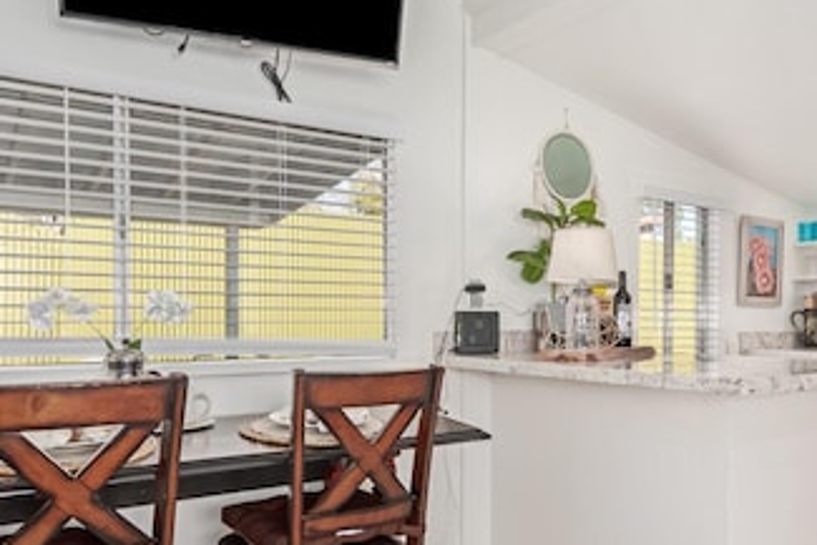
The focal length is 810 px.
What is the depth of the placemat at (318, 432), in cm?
224.4
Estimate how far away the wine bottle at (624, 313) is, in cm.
352.7
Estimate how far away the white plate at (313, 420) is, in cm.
239.8
